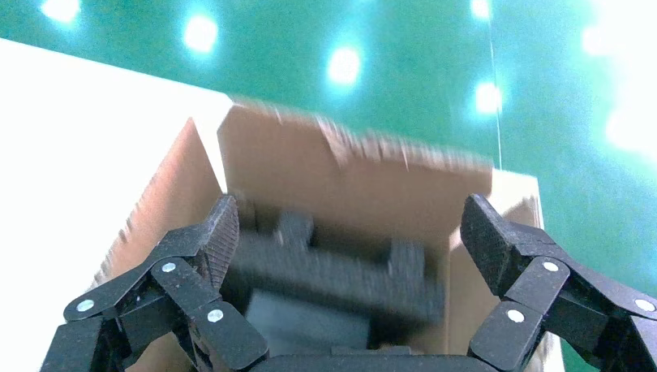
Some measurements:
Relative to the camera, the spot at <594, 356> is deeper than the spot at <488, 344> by 0.02 m.
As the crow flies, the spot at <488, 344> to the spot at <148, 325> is 0.08 m.
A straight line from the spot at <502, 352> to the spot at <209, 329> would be 0.06 m long.
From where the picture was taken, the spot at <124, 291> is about 0.09 m away.
